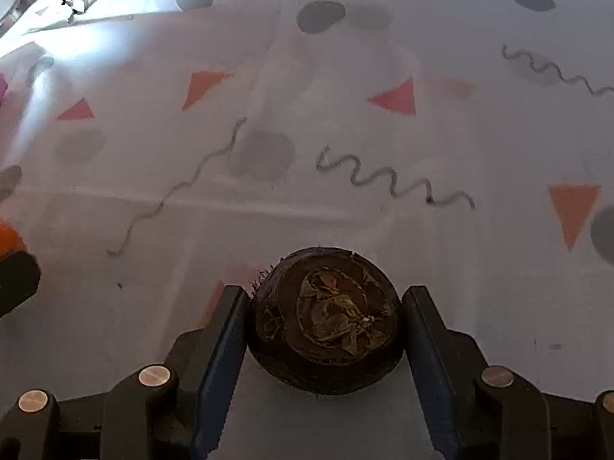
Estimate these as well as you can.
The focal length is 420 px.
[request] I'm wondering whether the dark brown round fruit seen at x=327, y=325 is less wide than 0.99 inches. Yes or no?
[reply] No
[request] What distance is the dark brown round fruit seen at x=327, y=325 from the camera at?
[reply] 10.2 centimeters
